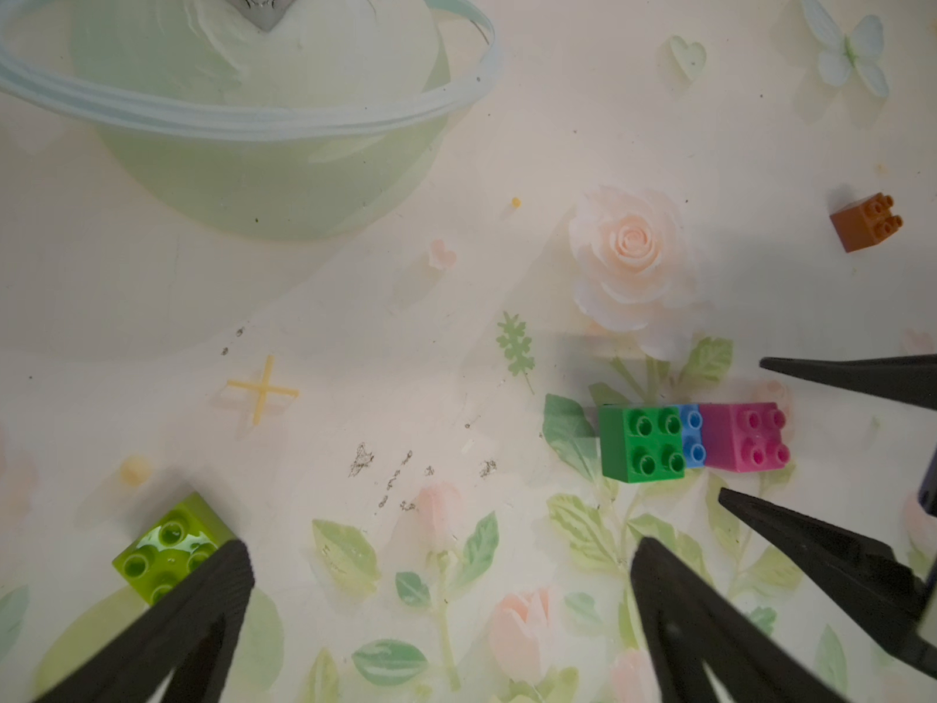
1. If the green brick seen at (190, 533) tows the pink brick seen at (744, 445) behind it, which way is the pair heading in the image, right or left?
left
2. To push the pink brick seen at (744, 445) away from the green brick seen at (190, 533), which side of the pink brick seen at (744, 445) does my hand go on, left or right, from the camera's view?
left
